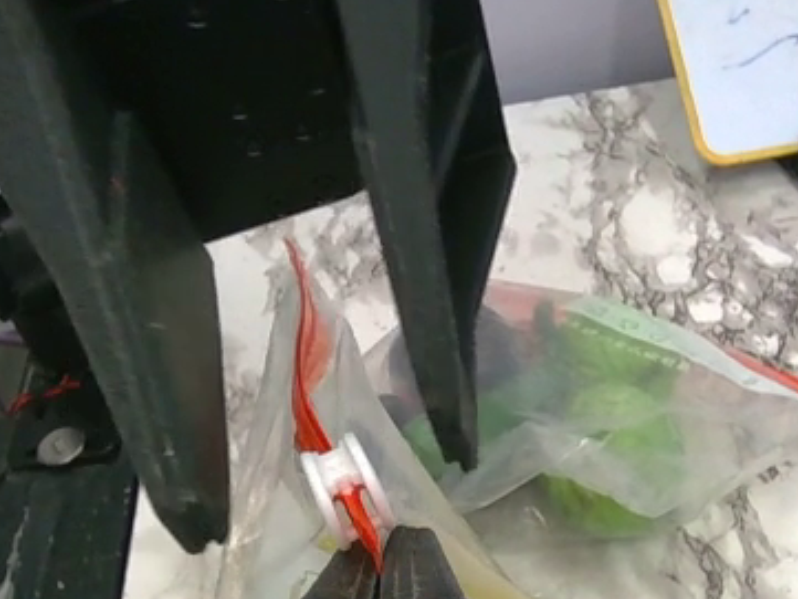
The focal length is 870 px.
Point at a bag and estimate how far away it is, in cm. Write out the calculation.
Location: (617, 416)
Endpoints: (585, 536), (633, 309)
Size in pixels = √((633 − 585)² + (536 − 309)²) = 232 px
Physical size ≈ 12.0 cm
Depth = focal length × physical size ÷ size in pixels = 870 × 12.0 ÷ 232 = 45.0 cm
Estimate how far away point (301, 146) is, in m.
0.171
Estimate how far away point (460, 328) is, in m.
0.131
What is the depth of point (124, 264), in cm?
12.2
